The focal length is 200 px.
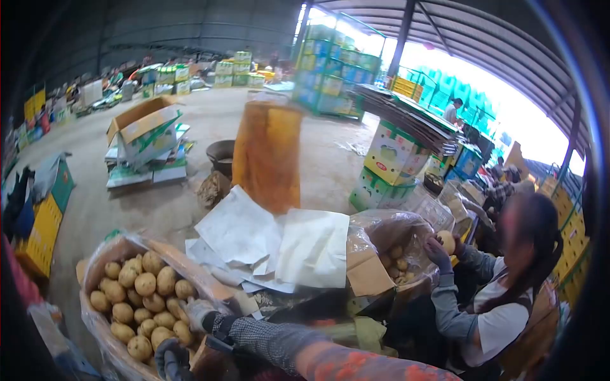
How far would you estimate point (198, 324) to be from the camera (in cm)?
34.4

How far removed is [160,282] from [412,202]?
1.47 meters

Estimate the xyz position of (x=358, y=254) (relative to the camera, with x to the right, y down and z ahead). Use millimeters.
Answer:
(219, 229, 683)

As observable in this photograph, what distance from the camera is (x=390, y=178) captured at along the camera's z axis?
1308 mm

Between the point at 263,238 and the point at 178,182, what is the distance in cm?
87.4

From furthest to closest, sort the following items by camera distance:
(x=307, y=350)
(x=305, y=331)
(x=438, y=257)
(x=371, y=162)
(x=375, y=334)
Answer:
(x=371, y=162) > (x=438, y=257) > (x=375, y=334) > (x=305, y=331) > (x=307, y=350)

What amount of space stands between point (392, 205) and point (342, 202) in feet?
1.20

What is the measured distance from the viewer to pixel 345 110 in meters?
3.04

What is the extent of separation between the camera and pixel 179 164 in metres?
1.29

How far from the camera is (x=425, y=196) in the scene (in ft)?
4.17

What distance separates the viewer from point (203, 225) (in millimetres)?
741

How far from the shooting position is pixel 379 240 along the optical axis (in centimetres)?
95.8

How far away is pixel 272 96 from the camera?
2.915ft

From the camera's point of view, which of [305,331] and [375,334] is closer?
[305,331]

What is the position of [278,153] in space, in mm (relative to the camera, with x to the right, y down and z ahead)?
(-90, -164, 796)

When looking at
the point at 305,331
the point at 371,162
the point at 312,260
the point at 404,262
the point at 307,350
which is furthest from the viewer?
the point at 371,162

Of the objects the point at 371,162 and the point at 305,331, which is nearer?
the point at 305,331

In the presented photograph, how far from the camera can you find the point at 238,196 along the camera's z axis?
0.82 metres

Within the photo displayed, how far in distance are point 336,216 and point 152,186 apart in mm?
1190

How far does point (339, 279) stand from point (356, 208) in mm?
780

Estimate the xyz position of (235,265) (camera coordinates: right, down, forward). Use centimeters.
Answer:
(-23.0, 25.8, 63.8)

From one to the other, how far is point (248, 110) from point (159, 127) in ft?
2.39

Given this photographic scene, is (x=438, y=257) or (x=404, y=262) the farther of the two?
(x=404, y=262)
